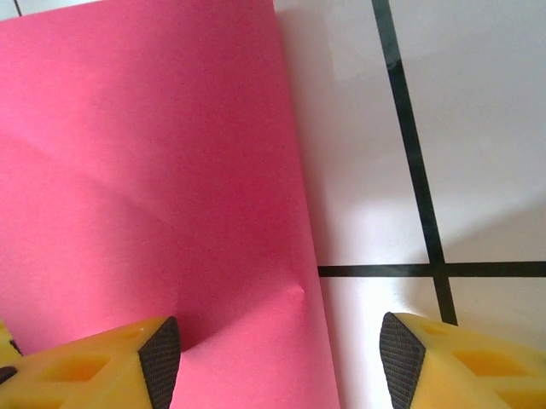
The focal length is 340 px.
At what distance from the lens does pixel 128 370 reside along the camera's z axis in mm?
65

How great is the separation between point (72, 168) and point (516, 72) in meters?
0.12

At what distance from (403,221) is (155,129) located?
0.247 feet

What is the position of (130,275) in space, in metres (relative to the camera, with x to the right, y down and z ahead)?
(-0.044, 0.021, 0.103)

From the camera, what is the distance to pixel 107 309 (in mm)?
104

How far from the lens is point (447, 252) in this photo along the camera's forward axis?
8.8 cm

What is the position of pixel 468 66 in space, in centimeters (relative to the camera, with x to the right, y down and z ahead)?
(4.4, -3.2, 7.5)

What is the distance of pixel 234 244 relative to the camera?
0.10 meters

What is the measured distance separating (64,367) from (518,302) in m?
0.10

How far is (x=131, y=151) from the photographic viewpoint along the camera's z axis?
0.324 feet

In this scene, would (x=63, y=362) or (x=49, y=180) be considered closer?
(x=63, y=362)

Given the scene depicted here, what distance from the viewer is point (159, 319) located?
0.09 m

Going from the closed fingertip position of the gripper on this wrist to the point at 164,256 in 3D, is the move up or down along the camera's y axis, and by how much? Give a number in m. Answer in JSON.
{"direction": "up", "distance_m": 0.020}

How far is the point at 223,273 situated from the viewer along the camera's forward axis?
0.338ft

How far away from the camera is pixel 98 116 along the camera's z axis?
9.8cm

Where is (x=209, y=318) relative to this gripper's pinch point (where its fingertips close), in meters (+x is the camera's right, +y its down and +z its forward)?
(-0.022, 0.000, 0.011)

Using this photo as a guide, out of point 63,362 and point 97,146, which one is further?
point 97,146

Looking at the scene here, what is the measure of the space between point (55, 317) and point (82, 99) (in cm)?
6.8

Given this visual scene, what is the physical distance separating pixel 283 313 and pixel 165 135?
65 millimetres

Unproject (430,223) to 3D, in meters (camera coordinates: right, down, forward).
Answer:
(0.042, 0.004, 0.089)

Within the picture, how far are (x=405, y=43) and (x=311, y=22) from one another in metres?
0.03

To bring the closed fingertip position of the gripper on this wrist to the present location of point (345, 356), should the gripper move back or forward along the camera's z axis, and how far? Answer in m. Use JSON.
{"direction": "forward", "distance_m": 0.026}

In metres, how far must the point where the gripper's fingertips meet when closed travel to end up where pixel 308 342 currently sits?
0.02

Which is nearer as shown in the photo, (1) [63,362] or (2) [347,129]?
(1) [63,362]

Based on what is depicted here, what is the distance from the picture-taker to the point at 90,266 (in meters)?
0.10
